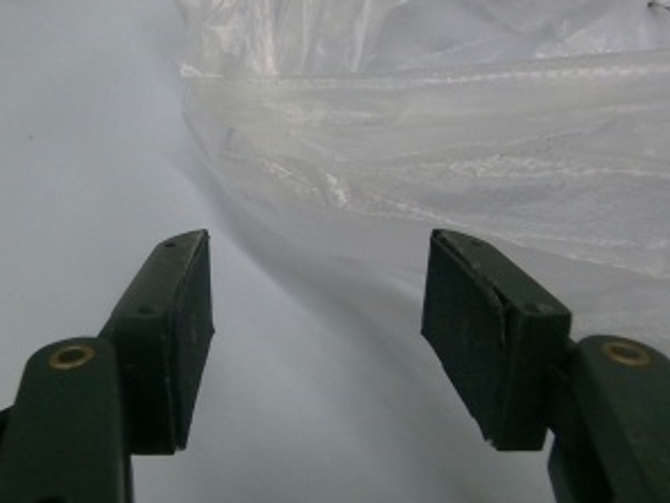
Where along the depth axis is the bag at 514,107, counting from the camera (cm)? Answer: Approx. 17.2 cm
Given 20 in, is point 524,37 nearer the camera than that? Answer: Yes
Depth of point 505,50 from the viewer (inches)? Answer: Approx. 7.3 in
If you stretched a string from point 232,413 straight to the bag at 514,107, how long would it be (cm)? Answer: Approx. 13.4 cm
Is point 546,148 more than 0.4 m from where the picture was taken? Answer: No
